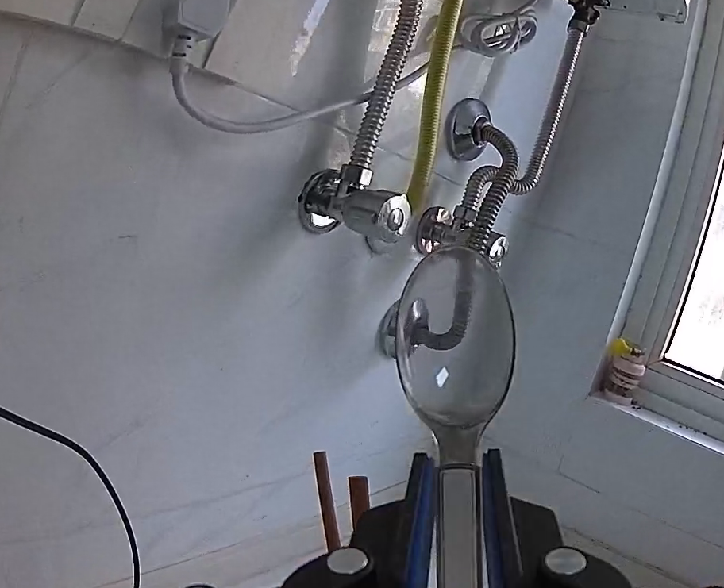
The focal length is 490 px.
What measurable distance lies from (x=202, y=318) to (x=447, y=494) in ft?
0.830

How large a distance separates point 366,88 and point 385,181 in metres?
0.081

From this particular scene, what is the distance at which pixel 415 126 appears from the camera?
15.55 inches

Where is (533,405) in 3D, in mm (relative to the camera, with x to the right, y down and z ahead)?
(225, 147, 604)

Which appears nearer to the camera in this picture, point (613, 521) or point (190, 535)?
point (190, 535)

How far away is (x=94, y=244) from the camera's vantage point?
24.8cm

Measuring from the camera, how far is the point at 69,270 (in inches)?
9.49

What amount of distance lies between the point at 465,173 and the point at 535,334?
259 millimetres

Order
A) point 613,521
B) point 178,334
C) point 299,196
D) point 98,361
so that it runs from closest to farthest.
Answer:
point 98,361, point 178,334, point 299,196, point 613,521

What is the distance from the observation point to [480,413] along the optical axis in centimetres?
11.8

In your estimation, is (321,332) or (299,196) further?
(321,332)

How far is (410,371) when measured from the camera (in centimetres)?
12.3

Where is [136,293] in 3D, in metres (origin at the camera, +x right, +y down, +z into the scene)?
(-0.139, -0.004, 0.277)

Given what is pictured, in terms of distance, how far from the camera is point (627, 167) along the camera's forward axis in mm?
544

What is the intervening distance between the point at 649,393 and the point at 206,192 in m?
0.583

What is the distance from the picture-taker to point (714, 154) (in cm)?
52.8

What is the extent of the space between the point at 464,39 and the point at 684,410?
525 mm

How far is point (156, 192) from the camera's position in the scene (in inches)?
10.52

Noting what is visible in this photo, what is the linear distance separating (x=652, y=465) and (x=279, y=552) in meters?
0.447

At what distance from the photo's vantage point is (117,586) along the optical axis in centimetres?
30.1

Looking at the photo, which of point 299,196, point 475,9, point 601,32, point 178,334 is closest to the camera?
point 178,334

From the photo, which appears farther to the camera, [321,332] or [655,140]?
[655,140]

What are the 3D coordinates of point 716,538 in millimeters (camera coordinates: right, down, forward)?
(422, 294, 421)
